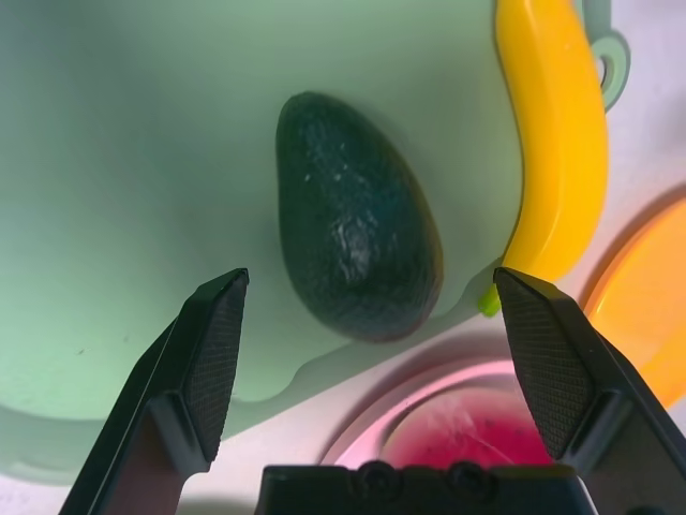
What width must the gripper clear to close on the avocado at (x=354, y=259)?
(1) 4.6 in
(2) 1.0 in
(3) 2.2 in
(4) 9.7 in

3

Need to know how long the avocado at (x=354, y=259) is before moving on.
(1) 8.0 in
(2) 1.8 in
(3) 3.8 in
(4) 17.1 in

3

